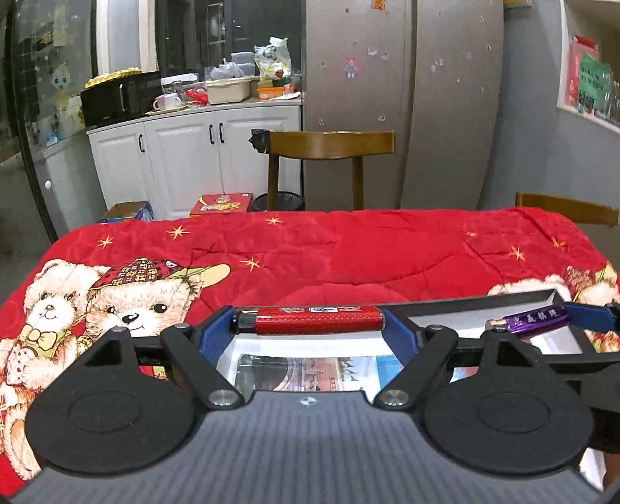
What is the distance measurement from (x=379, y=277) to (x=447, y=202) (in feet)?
4.07

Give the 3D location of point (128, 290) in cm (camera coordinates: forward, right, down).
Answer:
(28.0, -20.5, 5.3)

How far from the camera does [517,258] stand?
0.32m

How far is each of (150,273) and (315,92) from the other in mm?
1007

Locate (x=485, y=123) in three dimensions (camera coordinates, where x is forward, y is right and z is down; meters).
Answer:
(1.122, 0.842, -0.576)

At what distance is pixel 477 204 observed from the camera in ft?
4.49

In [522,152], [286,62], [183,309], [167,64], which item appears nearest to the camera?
[183,309]

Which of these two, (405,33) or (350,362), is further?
(405,33)

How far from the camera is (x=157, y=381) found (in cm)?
6.0

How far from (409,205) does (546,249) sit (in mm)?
1038

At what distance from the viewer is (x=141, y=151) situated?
146.1 cm

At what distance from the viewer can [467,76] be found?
3.281ft

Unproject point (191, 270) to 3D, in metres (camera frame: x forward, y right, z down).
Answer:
(0.316, -0.137, 0.030)

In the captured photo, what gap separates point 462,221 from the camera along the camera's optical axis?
40.5 centimetres

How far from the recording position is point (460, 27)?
866 mm

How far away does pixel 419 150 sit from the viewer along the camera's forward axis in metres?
1.20

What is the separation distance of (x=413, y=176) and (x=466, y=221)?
0.94 metres

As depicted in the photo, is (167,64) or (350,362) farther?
(167,64)

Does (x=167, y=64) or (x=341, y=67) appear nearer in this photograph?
(x=341, y=67)

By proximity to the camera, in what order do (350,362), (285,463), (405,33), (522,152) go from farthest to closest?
(522,152)
(405,33)
(350,362)
(285,463)

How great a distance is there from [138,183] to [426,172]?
1662 mm

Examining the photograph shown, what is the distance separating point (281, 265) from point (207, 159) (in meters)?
1.42

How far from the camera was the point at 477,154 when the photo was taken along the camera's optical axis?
120.6 centimetres
